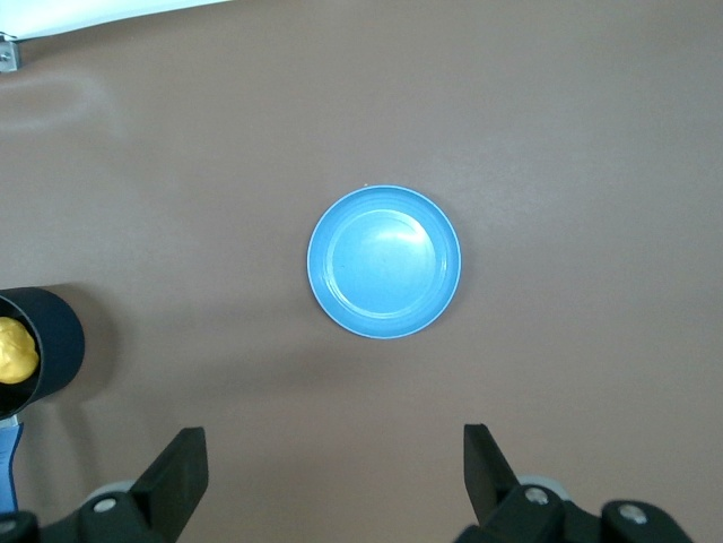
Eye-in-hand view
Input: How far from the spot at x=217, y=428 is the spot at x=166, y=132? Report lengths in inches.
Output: approximately 16.4 inches
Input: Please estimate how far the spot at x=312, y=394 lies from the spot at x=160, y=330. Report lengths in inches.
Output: approximately 9.1 inches
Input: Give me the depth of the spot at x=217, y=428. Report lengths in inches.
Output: approximately 24.3 inches
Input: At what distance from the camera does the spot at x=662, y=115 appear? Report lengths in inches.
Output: approximately 21.4 inches
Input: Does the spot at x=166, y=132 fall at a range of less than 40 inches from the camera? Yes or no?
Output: yes
